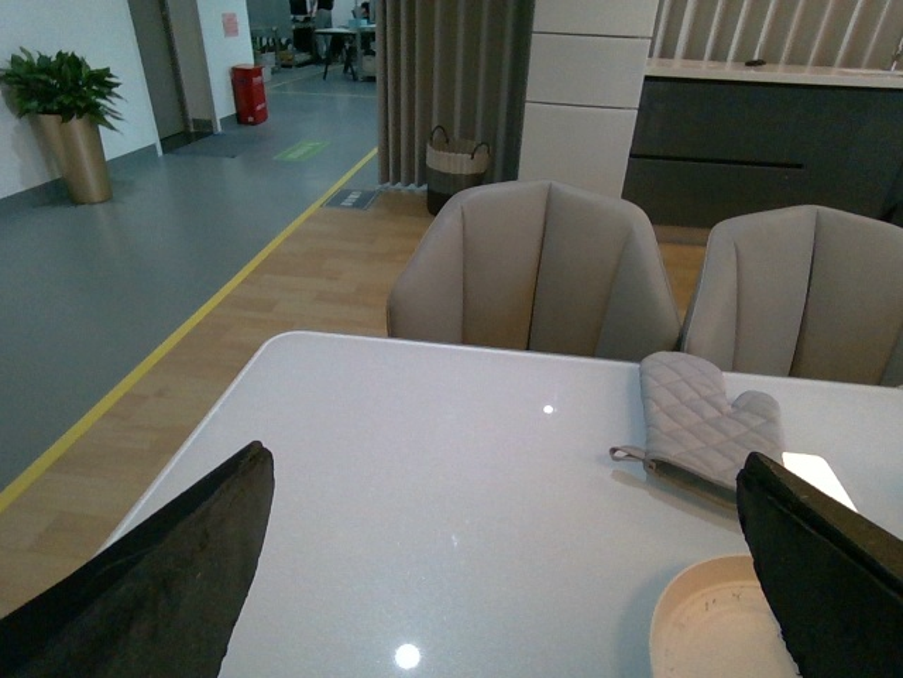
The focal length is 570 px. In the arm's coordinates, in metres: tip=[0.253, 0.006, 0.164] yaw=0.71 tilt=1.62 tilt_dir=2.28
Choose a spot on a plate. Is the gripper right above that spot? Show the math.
Plate: at (716, 627)
Going straight down, the gripper lands: below the image
Error right in the image ≈ 0.213 m
Error up in the image ≈ 0.208 m
Image right, in the arm's axes = (cos(yaw), sin(yaw)) = (cos(0.71), sin(0.71)) = (0.758, 0.652)
Image up, in the arm's axes = (-sin(yaw), cos(yaw)) = (-0.652, 0.758)
Move = error right × image right + error up × image up = 0.213 × (0.758, 0.652) + 0.208 × (-0.652, 0.758) = (0.026, 0.297) m
Goal = tip + move = (0.253, 0.006) + (0.026, 0.297) = (0.279, 0.303) m
Length of the move = √(0.026² + 0.297²) = 0.298 m
Lined up (within 0.02 m)? 0.298 ≥ 0.02, so no
